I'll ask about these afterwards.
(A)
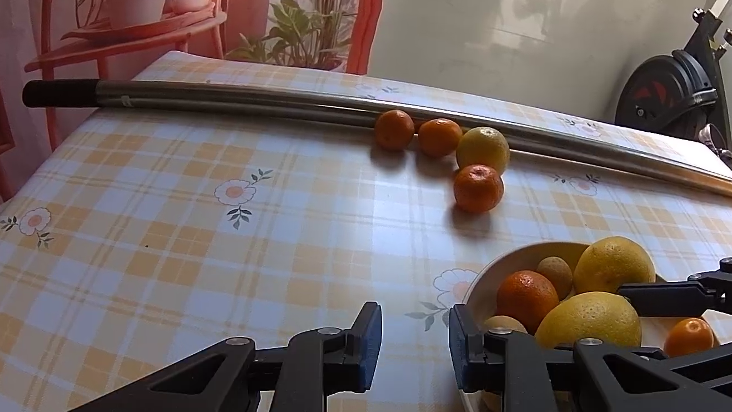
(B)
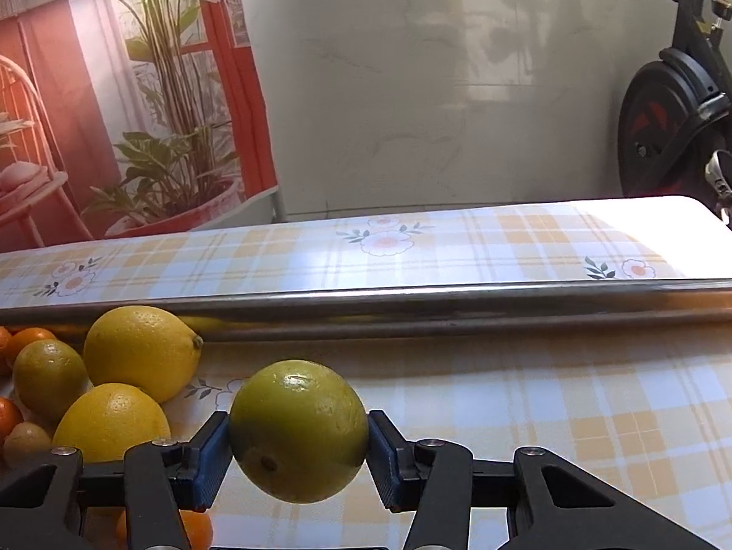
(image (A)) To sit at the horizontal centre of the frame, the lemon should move left.
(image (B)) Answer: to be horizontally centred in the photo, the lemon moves right.
